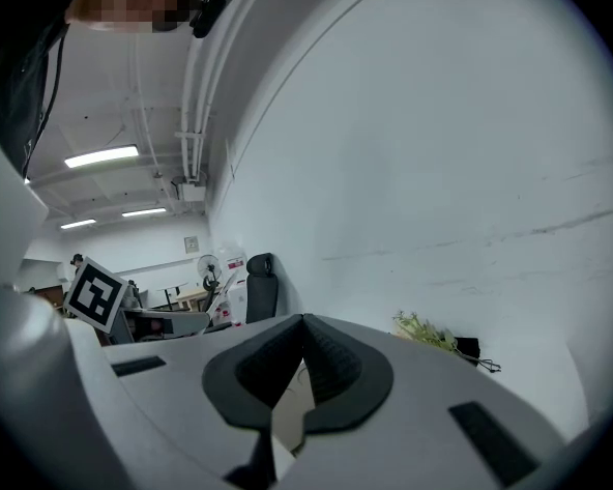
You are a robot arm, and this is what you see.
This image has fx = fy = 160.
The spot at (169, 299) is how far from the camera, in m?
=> Approximately 3.616 m.
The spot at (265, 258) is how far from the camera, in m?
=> Approximately 1.111 m.
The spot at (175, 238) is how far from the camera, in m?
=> Approximately 4.317 m.
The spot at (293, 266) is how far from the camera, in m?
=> Approximately 0.954 m.
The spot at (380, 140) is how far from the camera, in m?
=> Approximately 0.420 m.
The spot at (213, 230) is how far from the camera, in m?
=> Approximately 3.861 m.
